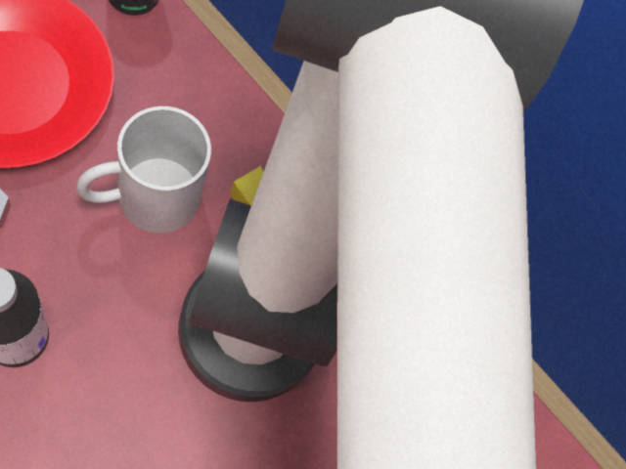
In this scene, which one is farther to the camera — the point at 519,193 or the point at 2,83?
the point at 2,83

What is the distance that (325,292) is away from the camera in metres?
0.58

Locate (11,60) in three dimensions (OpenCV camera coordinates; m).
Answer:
(-0.288, -0.167, 0.814)

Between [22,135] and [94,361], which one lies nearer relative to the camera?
[94,361]

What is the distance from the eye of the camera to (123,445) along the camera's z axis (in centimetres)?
71.8

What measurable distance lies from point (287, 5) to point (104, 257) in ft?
1.59

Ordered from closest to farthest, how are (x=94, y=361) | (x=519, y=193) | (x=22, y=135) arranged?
(x=519, y=193), (x=94, y=361), (x=22, y=135)

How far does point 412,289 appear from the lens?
30.9 centimetres

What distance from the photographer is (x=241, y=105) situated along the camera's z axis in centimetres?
85.3

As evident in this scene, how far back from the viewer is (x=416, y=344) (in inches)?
12.03

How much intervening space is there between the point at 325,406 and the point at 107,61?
0.38 meters

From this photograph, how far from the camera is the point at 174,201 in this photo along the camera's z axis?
724 mm

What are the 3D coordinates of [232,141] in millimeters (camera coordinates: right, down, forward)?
(-78, -91, 837)

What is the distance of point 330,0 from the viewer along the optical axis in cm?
32.7

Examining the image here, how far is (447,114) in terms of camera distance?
318mm

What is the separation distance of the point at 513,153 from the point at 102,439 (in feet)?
1.65

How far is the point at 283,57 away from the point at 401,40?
4.078 ft
